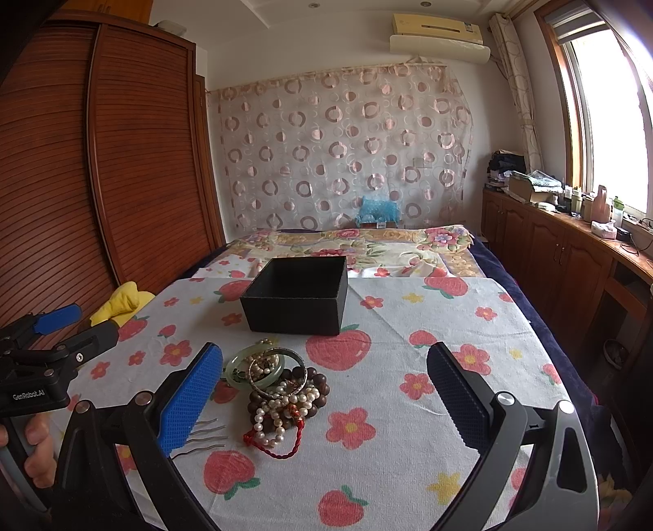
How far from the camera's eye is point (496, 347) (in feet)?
0.81

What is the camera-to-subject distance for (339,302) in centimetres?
30.6

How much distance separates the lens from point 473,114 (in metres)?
1.54

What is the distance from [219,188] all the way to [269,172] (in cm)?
54.8

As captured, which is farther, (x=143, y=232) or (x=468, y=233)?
(x=468, y=233)

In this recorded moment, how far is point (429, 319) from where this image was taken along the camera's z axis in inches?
12.60

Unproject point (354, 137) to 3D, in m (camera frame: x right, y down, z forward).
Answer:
(0.244, -1.147, 1.853)

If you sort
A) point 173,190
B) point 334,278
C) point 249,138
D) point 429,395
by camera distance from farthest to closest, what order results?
point 249,138, point 173,190, point 334,278, point 429,395

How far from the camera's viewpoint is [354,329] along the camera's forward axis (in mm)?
323

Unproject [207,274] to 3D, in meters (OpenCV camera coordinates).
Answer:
(-0.520, -0.005, 1.029)

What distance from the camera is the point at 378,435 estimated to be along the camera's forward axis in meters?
0.18

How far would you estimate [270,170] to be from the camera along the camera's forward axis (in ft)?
6.80

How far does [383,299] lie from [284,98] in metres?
2.13

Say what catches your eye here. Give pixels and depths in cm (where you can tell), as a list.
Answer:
- silver bangle [282,374]
- black box [298,296]
- strawberry-print cloth [408,409]: 20.4 cm
- red cord [300,437]
- pale green bangle [240,375]
- pearl strand [265,425]

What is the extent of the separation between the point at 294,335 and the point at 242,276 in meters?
0.83

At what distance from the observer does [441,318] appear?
0.32 meters

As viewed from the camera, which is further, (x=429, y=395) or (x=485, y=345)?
(x=485, y=345)

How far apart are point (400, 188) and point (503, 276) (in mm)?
1337
